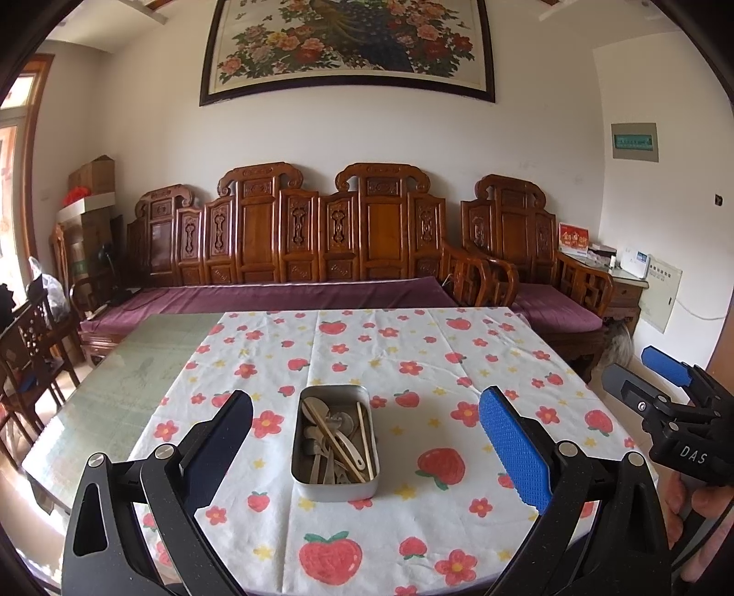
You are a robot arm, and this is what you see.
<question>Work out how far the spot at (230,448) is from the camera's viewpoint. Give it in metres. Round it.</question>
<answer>0.09 m</answer>
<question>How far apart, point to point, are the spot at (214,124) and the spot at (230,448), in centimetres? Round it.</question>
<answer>186 cm</answer>
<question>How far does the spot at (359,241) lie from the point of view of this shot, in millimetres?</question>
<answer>1485 mm</answer>
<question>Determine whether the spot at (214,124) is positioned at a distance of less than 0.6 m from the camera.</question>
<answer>No</answer>
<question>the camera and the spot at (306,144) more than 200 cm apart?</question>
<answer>No</answer>
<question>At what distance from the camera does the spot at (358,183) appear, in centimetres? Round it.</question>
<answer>142 cm</answer>
